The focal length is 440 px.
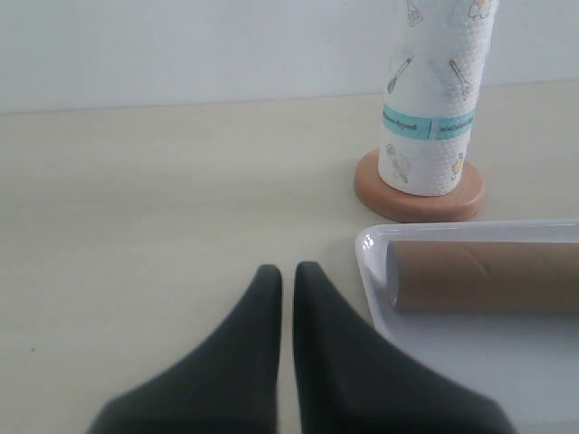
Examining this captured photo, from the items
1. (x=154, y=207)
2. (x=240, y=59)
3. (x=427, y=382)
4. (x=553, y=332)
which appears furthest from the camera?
(x=240, y=59)

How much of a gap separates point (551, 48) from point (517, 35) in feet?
0.204

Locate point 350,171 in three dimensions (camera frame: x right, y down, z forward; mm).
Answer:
(71, -29, 503)

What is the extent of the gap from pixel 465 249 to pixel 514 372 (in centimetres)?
8.4

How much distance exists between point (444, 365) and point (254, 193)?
0.248 m

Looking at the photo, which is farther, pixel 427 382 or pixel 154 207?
pixel 154 207

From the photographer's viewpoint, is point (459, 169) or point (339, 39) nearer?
point (459, 169)

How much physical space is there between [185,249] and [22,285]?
0.131 metres

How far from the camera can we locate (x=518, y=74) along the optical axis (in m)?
0.699

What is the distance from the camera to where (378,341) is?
0.256 feet

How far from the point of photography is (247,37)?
0.620 m

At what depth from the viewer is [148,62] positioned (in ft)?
2.048

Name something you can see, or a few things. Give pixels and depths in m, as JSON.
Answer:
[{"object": "paper towel roll", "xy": [437, 99], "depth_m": 0.363}, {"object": "holder", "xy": [412, 201], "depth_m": 0.419}, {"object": "tray", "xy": [471, 363], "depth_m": 0.299}, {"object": "cardboard tube", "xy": [484, 277], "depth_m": 0.305}]

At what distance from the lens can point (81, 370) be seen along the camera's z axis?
300 mm

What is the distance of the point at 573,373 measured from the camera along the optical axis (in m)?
0.291

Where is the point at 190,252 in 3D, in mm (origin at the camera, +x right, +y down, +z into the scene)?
(-86, 49, 394)

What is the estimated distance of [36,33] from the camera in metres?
0.584

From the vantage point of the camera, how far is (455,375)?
29.2cm
